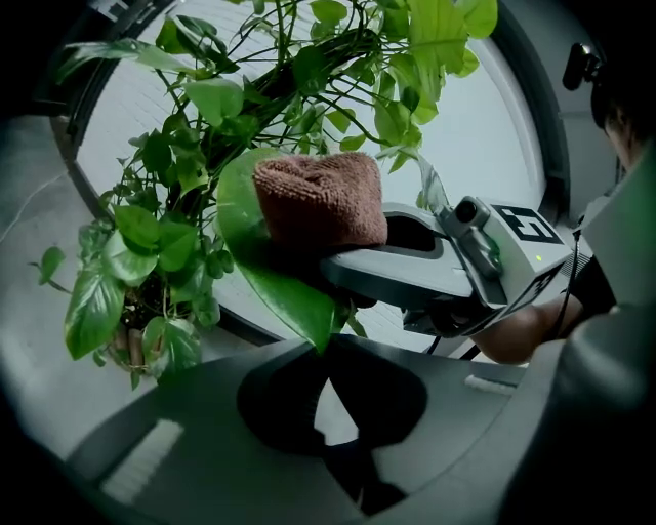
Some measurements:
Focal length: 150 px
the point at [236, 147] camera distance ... 8.1 in.
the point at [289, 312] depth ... 3.7 in.
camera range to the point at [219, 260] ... 12.6 in.
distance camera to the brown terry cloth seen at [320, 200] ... 2.1 in.
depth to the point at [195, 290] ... 10.8 in.
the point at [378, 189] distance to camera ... 2.8 in.
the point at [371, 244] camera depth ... 3.5 in.
